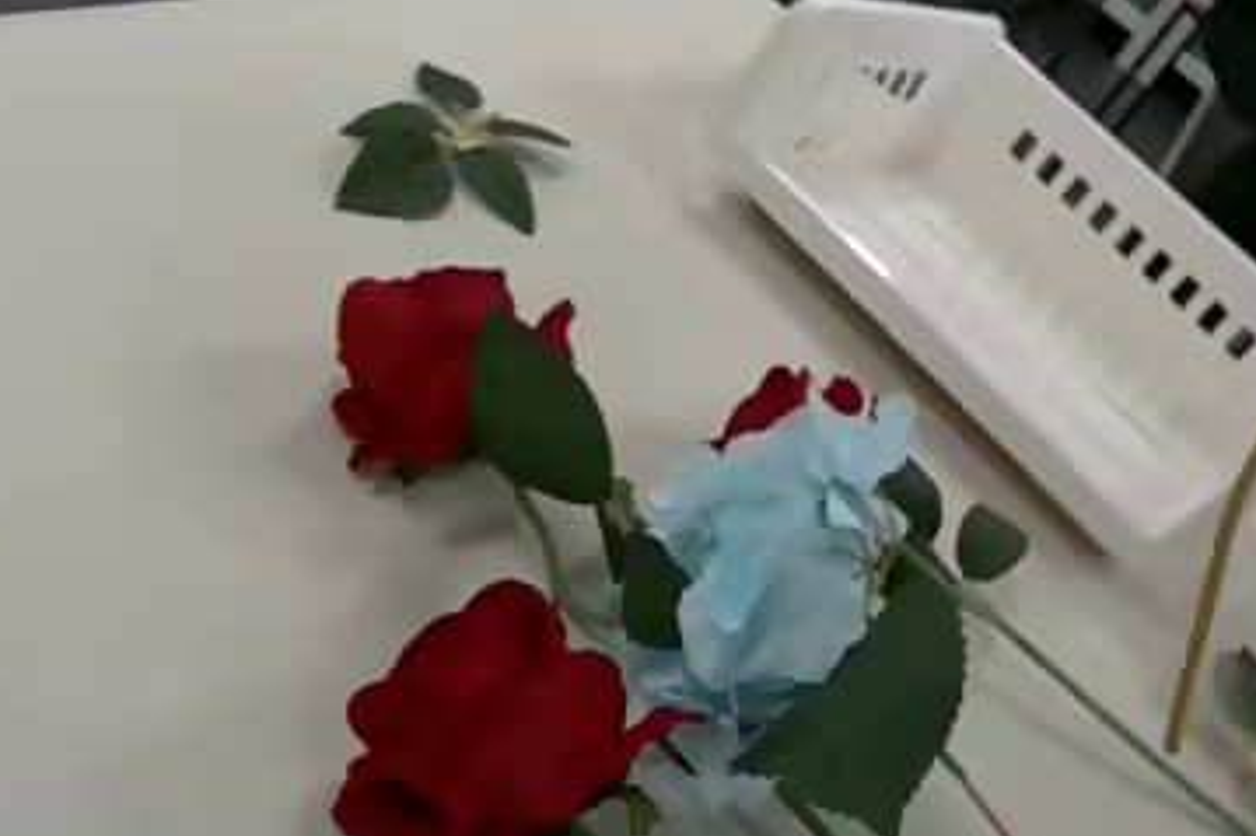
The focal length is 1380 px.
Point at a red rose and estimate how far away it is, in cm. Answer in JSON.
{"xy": [488, 736], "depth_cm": 34.4}
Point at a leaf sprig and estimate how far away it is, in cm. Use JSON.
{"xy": [400, 159], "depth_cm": 62.1}
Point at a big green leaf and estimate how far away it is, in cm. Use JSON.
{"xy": [879, 718], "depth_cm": 39.8}
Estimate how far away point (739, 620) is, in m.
0.420
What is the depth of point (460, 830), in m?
0.343
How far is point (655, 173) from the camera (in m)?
0.772
